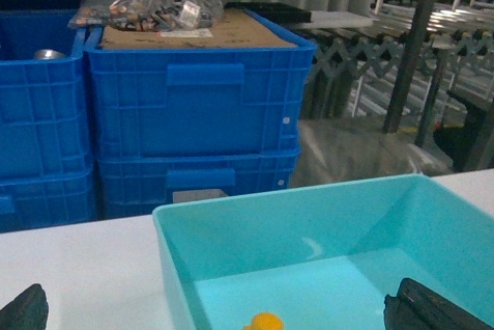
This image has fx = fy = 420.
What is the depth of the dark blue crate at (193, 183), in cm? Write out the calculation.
True span ≈ 29.8 cm
Opposite edges: (102, 189), (289, 177)
Span in pixels = √((289 − 102)² + (189 − 177)²) = 187 px
Depth = focal length × true span ÷ span in pixels = 420 × 29.8 ÷ 187 = 66.9 cm
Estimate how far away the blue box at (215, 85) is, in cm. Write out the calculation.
True span ≈ 29.9 cm
Opposite edges: (95, 98), (304, 77)
Span in pixels = √((304 − 95)² + (98 − 77)²) = 210 px
Depth = focal length × true span ÷ span in pixels = 420 × 29.9 ÷ 210 = 59.8 cm
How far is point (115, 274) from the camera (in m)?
0.478
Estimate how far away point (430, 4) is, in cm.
128.6
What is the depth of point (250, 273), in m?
0.477
